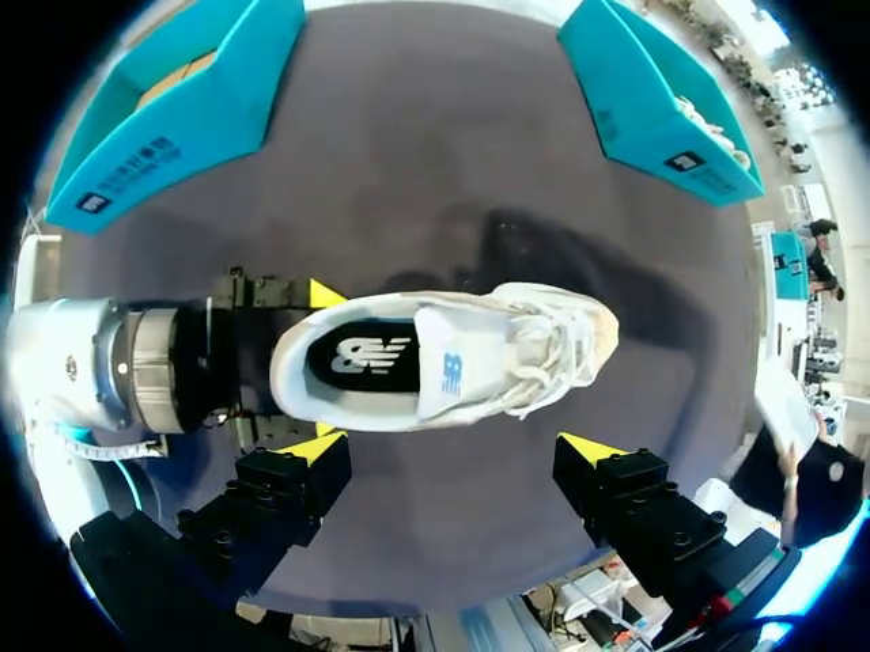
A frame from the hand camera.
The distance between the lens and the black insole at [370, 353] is 20.9 cm.
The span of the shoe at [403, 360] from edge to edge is 7.7 cm.
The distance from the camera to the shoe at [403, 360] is 21.7 cm.
